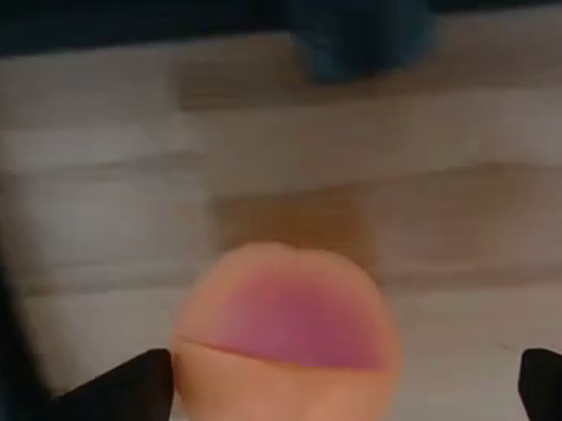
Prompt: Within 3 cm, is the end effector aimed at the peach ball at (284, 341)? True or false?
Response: True

